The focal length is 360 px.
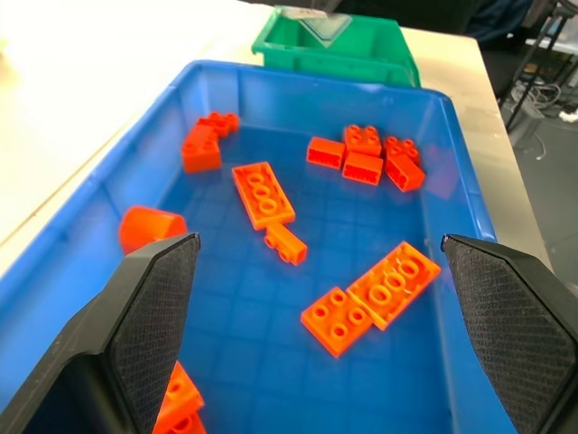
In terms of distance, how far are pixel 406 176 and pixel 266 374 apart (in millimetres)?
183

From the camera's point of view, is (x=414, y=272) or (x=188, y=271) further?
(x=414, y=272)

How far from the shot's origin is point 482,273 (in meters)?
0.081

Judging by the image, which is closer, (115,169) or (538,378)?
(538,378)

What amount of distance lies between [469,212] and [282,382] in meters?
0.139

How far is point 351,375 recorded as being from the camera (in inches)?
7.51

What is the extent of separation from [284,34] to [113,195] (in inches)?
10.76

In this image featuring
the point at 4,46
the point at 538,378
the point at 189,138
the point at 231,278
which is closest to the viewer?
the point at 538,378

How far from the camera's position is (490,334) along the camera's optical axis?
0.257ft

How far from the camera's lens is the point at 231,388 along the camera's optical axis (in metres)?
0.183

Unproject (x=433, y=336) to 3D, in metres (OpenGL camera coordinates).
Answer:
(0.084, -0.069, -0.207)

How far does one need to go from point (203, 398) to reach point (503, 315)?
0.154 metres

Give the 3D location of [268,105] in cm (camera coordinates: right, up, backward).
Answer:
(-2.0, 10.6, -32.9)

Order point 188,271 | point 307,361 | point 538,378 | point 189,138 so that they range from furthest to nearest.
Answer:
point 189,138 > point 307,361 > point 188,271 > point 538,378

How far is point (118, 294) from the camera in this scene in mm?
65

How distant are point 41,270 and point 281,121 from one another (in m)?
0.236

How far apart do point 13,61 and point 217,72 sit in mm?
287

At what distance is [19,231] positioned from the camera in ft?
0.804

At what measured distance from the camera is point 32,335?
163mm

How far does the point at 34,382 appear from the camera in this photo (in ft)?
0.171

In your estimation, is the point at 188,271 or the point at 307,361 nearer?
the point at 188,271

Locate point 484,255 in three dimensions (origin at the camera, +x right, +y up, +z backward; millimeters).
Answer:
(44, -8, -80)

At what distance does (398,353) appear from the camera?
0.656 ft
